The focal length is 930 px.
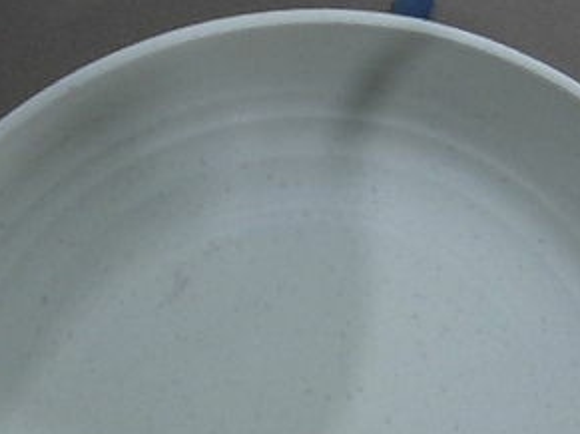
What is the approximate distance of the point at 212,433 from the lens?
203mm

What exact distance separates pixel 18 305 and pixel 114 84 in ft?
0.169

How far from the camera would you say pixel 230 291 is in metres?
0.204

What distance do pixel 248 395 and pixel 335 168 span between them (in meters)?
0.053

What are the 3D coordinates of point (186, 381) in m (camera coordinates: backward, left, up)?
(-0.202, 0.023, -0.036)

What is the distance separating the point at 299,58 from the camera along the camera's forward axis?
0.617 ft

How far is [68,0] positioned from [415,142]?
8.3 cm

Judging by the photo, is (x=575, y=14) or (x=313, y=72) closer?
(x=313, y=72)

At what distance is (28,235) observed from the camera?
0.625 ft

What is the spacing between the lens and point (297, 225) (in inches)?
8.09

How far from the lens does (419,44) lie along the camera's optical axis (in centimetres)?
18.7

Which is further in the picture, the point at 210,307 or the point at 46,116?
the point at 210,307

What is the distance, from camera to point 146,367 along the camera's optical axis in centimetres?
20.1

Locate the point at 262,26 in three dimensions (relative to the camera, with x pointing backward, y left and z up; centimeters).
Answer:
(-18.0, 0.5, 3.7)

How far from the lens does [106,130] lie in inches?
7.37

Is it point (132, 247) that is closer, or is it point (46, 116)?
point (46, 116)

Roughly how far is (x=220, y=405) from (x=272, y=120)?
6.3cm

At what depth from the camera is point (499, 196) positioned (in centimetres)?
20.8

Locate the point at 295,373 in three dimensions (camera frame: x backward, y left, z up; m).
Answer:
(-0.205, -0.001, -0.034)

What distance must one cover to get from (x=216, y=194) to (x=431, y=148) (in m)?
0.049

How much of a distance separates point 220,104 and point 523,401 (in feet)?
0.310
